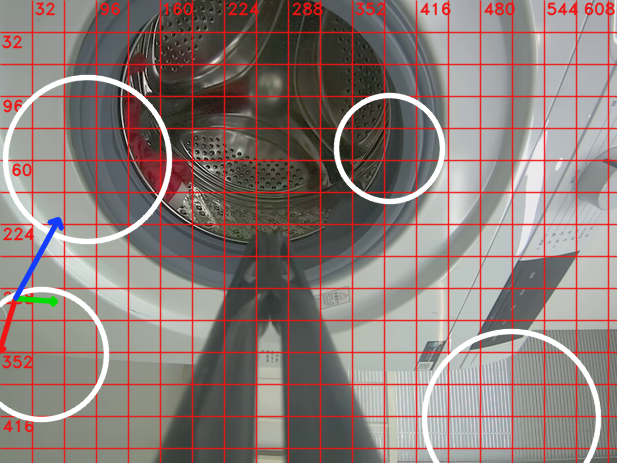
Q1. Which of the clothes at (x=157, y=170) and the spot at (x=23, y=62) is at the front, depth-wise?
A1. the spot at (x=23, y=62)

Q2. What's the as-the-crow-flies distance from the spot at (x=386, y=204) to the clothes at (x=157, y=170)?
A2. 12.6 inches

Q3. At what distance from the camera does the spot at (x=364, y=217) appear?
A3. 14.6 inches

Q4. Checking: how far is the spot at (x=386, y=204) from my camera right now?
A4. 13.2 inches

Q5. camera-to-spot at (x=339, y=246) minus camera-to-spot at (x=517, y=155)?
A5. 3.3 inches

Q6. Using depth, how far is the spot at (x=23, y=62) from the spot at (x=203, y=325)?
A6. 13.5 inches

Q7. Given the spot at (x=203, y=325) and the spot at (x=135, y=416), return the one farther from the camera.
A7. the spot at (x=135, y=416)

